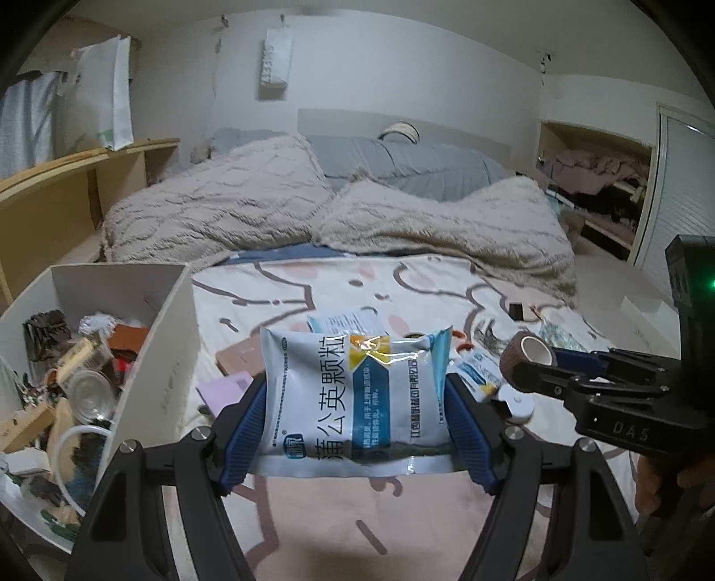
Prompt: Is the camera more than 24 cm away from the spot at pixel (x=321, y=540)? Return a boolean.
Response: False

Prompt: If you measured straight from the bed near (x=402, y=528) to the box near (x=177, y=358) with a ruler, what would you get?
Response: 26.0 cm.

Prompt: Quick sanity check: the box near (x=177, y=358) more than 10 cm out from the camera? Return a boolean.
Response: True

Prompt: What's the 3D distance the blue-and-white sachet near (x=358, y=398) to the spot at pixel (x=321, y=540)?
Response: 15.5 cm.

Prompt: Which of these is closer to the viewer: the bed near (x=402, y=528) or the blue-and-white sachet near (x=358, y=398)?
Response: The blue-and-white sachet.

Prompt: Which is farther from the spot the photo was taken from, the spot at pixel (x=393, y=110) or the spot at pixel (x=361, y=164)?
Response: The spot at pixel (x=393, y=110).

